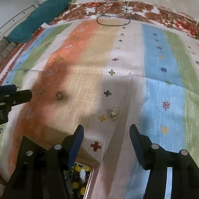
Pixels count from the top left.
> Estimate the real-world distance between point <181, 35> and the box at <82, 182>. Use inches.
Roughly 27.8 in
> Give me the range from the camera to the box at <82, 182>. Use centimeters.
Roughly 14.2 cm
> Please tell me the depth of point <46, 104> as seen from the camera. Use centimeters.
Roughly 23.1 cm
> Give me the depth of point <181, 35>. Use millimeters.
Roughly 334 mm
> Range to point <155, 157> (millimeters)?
Roughly 59 mm
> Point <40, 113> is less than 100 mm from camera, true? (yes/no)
No
